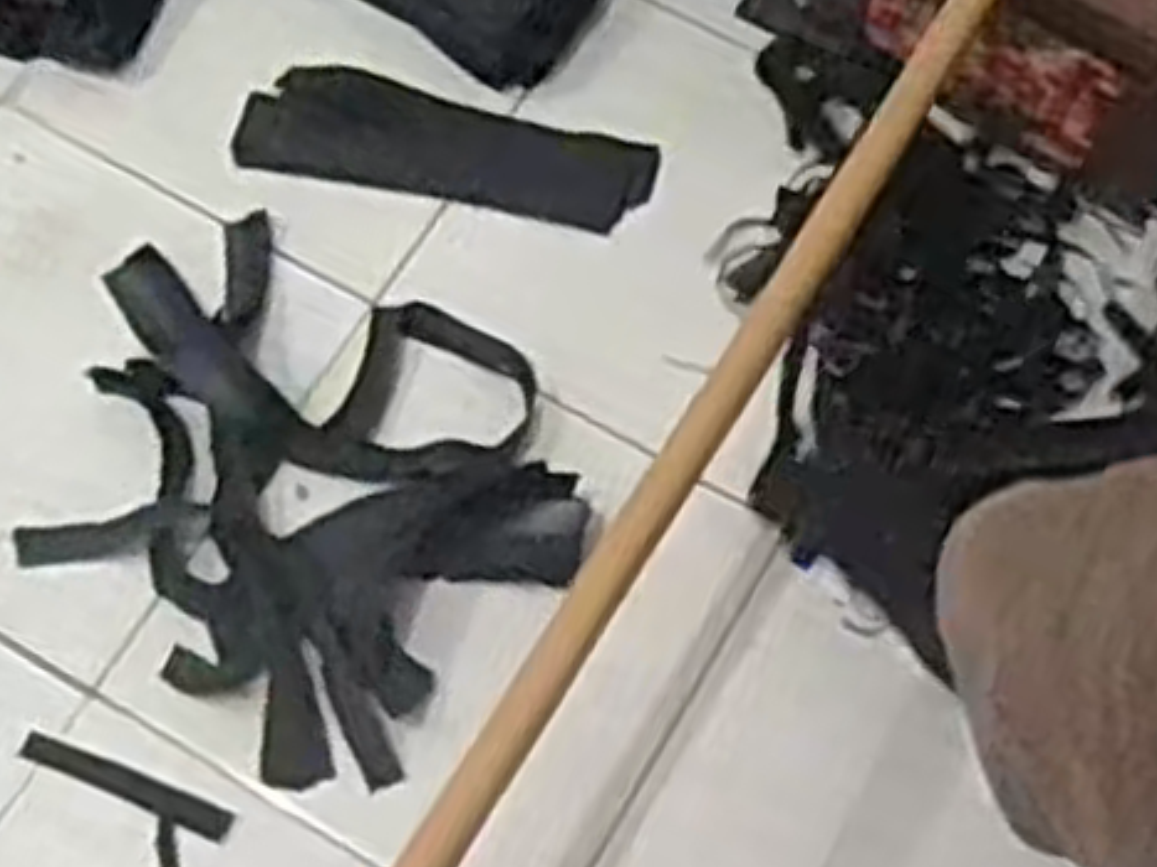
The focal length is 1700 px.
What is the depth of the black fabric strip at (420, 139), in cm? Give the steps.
Edge pixels: (241, 111), (654, 187)
True size: about 37.7 cm
Size in the image = sqrt((654 - 241)^2 + (187 - 111)^2) = 420 px
Depth = focal length * true size / size in the image = 1700 * 37.7 / 420 = 152.6 cm
